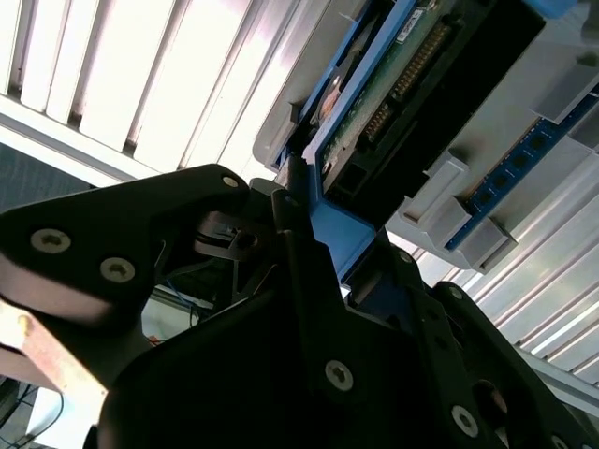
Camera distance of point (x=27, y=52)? about 23.5 cm
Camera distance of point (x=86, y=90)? about 24.7 cm
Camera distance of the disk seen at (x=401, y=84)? about 10.3 cm
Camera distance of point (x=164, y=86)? about 24.5 cm
